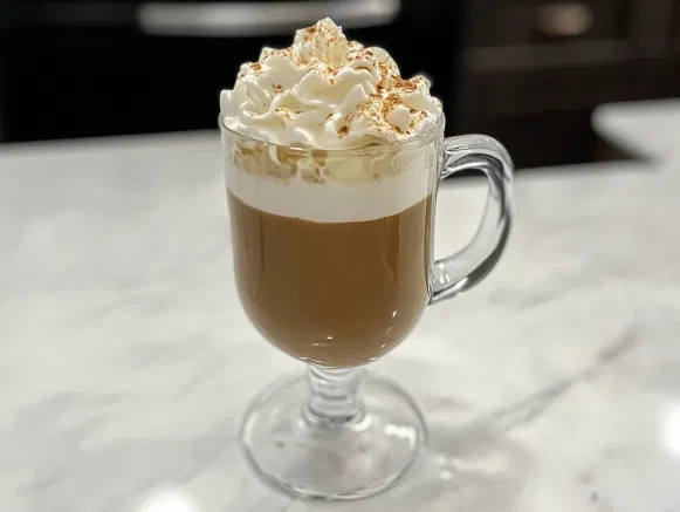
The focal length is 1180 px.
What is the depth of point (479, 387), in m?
0.47
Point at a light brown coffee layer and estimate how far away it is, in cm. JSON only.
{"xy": [331, 280], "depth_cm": 40.5}
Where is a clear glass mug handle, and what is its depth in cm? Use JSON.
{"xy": [490, 220], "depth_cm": 45.8}
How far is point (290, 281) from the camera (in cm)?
41.0
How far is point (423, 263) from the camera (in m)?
0.43
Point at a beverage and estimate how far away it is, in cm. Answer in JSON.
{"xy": [343, 251], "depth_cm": 40.1}
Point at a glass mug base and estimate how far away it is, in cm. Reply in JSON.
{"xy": [332, 445], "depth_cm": 44.7}
